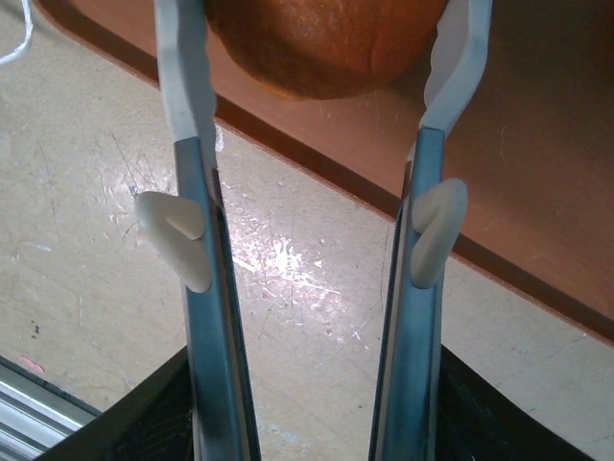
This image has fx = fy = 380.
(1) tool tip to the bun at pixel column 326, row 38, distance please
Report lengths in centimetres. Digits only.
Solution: 9.2
